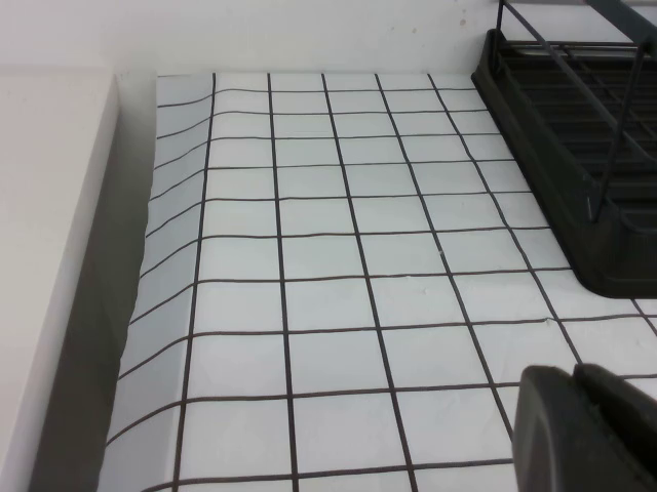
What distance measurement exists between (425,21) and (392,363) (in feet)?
1.224

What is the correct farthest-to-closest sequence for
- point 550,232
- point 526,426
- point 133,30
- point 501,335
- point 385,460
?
point 133,30, point 550,232, point 501,335, point 385,460, point 526,426

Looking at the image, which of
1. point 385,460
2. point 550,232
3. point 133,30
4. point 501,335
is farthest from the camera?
point 133,30

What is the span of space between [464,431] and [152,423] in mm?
147

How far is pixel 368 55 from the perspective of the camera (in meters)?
0.595

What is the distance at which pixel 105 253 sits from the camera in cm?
64.3

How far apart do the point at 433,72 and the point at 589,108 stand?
151 millimetres

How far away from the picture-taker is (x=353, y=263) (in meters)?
0.386

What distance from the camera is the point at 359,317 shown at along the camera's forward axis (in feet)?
1.151

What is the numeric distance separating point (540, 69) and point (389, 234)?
0.950 ft

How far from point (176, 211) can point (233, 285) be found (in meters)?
0.094

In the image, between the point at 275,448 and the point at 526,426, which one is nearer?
the point at 526,426

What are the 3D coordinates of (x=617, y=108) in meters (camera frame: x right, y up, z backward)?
(0.246, 0.124, -0.541)

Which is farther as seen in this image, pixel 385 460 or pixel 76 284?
pixel 76 284

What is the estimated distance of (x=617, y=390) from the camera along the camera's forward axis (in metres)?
0.100

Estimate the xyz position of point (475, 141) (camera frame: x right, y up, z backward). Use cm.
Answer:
(11.8, 9.0, -51.0)

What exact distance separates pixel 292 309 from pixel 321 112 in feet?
0.794

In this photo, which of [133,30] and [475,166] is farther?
[133,30]

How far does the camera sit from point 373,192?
0.449 metres

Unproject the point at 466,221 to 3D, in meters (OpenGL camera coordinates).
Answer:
(0.092, 0.021, -0.424)

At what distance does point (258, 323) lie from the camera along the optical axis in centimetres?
34.4

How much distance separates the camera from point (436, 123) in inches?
20.98

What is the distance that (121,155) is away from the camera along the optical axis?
0.639 m
